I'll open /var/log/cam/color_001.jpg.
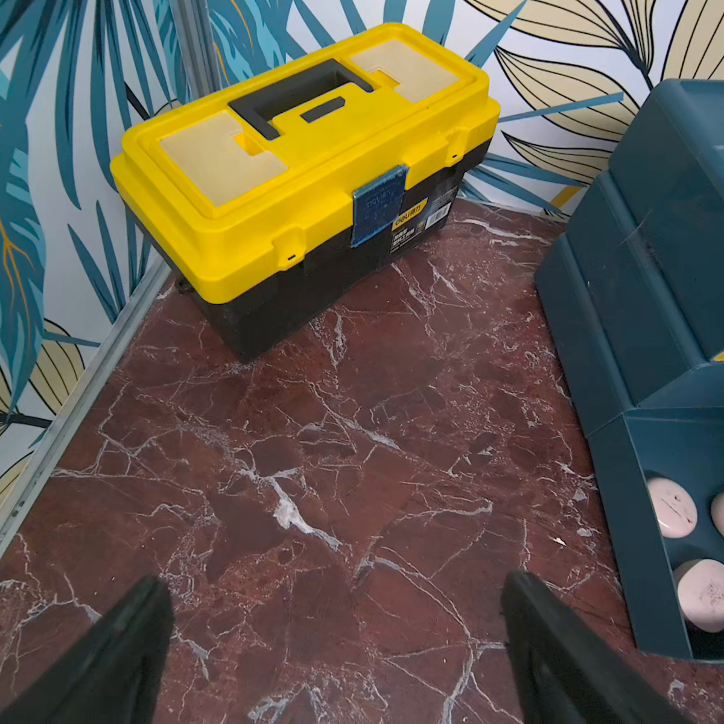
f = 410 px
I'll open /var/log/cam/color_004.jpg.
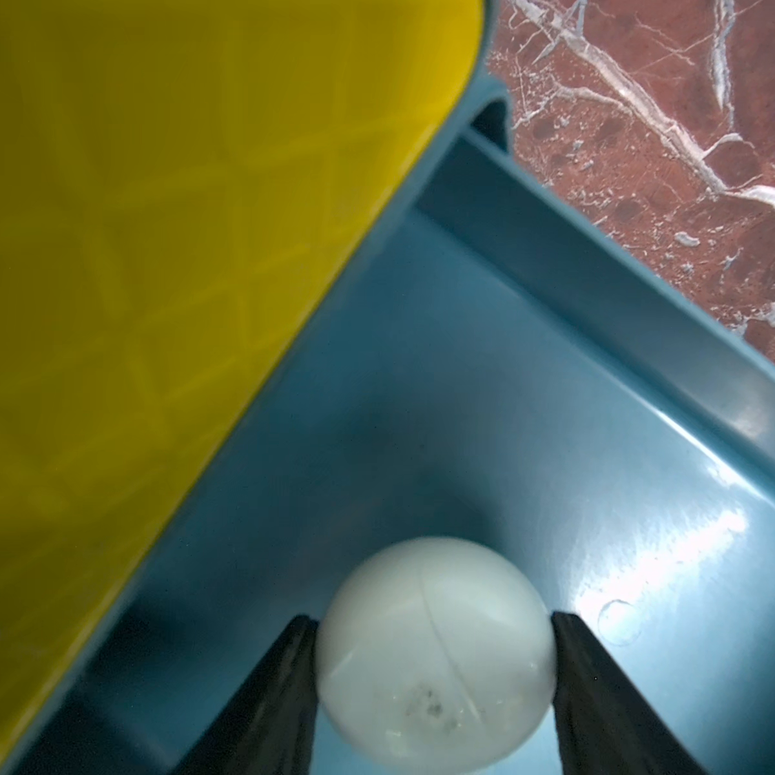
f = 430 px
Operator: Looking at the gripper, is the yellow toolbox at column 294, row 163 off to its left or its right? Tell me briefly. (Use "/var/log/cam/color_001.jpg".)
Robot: Left, no doubt.
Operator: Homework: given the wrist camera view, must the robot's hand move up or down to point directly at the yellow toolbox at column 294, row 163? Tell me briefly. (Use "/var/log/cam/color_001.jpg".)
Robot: Up, in its own frame.
